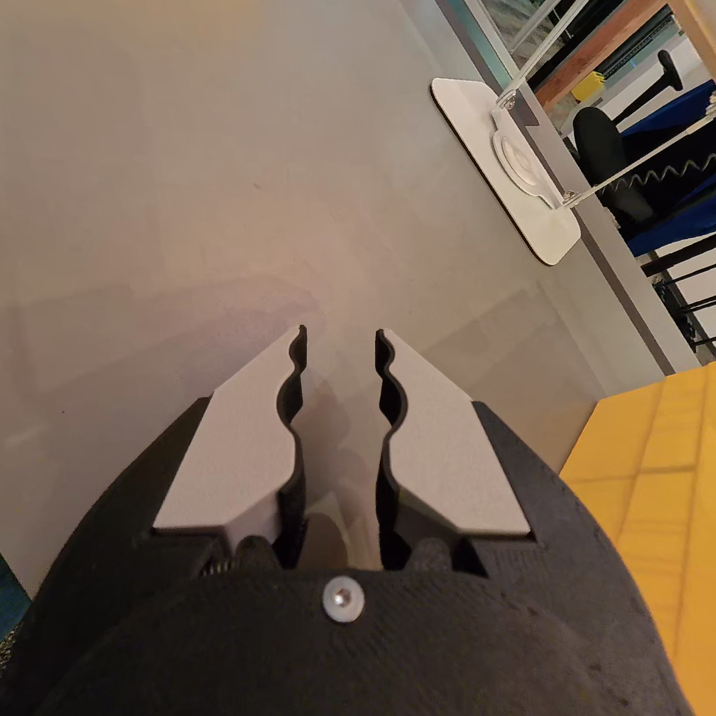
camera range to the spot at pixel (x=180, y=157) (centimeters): 16
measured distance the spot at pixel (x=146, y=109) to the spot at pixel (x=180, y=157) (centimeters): 3
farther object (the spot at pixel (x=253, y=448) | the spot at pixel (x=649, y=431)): spot at pixel (x=649, y=431)
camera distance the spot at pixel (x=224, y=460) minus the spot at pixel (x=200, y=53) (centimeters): -12
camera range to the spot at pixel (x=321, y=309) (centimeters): 18
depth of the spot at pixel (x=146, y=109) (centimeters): 16
